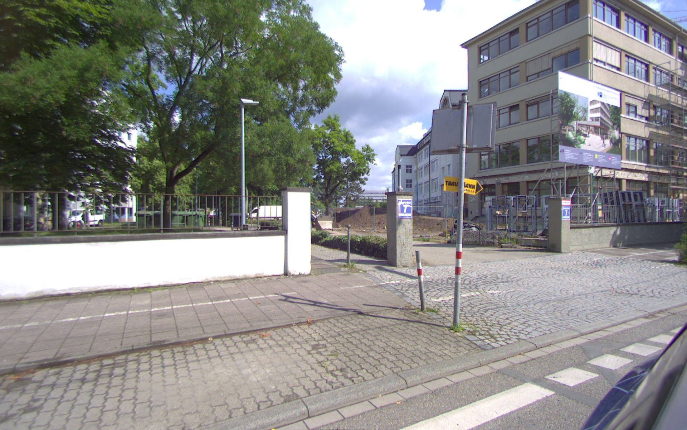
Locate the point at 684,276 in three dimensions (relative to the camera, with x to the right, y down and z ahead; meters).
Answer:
(8.57, 1.55, 8.80)

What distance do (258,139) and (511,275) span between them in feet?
31.0

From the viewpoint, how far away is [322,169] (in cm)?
3739

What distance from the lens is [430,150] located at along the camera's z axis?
537 cm

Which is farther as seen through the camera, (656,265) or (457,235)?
(457,235)

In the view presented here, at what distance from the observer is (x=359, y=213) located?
36890 mm

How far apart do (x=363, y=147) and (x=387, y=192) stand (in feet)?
97.8

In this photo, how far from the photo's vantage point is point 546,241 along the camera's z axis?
14613 mm

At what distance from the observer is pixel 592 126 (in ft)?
49.4

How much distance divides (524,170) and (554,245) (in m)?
25.9

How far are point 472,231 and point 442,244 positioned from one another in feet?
18.1

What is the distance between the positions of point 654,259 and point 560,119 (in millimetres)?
5829

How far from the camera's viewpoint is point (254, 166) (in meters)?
20.2

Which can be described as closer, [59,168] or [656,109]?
[59,168]

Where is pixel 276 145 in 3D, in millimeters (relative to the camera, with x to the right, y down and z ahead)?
(-2447, -2433, 13796)

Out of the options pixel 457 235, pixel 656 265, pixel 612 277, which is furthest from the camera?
pixel 457 235

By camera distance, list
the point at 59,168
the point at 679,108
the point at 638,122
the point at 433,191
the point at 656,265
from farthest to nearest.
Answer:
the point at 433,191
the point at 679,108
the point at 638,122
the point at 59,168
the point at 656,265

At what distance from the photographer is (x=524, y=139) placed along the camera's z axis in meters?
36.1

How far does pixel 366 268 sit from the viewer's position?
8.94 m

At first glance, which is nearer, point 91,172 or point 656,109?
point 91,172

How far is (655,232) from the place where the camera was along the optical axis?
16.4m

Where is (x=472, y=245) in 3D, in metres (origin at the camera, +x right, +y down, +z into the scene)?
(5.92, 1.46, 15.73)

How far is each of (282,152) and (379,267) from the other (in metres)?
6.59
